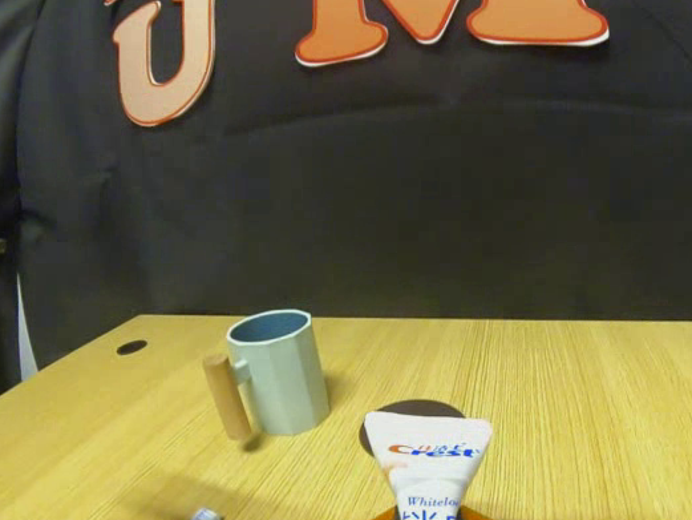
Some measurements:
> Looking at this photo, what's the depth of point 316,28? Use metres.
0.449 metres
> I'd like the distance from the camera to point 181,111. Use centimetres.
57.6 centimetres
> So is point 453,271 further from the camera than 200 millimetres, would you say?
Yep
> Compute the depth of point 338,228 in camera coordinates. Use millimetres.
541 millimetres
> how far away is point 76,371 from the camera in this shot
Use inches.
21.1 inches
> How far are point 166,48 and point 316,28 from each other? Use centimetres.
28.4 centimetres
